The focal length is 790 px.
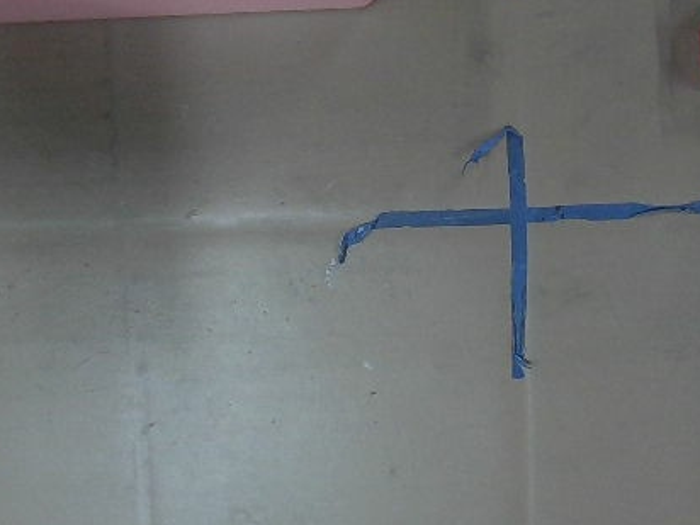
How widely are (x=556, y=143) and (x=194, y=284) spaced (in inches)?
9.62

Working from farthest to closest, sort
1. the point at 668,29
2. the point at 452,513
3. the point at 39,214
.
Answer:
the point at 39,214, the point at 452,513, the point at 668,29

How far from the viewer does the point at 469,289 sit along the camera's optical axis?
0.488 meters

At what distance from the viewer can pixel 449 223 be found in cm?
48.8

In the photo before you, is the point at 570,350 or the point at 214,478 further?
the point at 214,478

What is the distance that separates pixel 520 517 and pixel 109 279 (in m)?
0.305

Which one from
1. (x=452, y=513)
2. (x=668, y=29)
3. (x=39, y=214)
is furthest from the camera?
(x=39, y=214)

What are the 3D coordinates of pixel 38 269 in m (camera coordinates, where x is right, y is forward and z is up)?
(-0.201, 0.533, -0.005)

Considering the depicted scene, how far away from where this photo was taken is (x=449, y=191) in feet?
1.597

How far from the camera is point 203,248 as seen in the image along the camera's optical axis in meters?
0.514

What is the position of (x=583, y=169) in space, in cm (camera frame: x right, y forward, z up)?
(14.2, 47.3, 5.7)

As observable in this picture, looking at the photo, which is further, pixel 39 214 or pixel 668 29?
pixel 39 214

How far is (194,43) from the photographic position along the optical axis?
0.507 meters

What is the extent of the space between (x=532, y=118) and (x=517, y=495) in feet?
0.776

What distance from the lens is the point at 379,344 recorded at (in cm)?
50.0

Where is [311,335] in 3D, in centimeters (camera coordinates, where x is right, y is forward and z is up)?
(-2.4, 50.6, -4.7)

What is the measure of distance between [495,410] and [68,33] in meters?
0.359

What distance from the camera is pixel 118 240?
52.3 centimetres

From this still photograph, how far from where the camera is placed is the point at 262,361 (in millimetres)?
512

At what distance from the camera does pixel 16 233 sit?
0.534 metres

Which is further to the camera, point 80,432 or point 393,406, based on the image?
point 80,432

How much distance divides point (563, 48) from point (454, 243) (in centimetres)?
13.5

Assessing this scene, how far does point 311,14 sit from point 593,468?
0.332m
